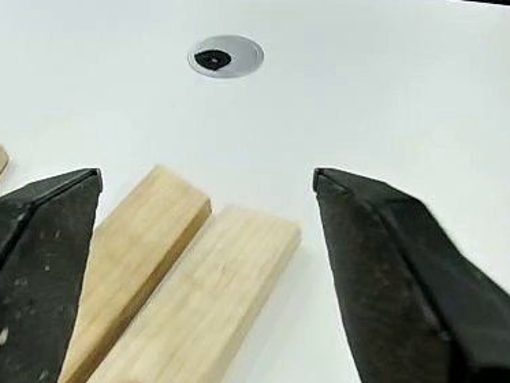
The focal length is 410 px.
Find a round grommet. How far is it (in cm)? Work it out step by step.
Pixel: (227, 55)
Opposite edges: (189, 56), (263, 56)
Size in pixels = 263 - 189 = 74 px
Physical size: about 5.7 cm
Distance from the camera = focal length * physical size / size in pixels = 410 * 5.7 / 74 = 31.6 cm
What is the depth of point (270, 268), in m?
0.173
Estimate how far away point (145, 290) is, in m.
0.173
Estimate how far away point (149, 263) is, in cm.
17.8
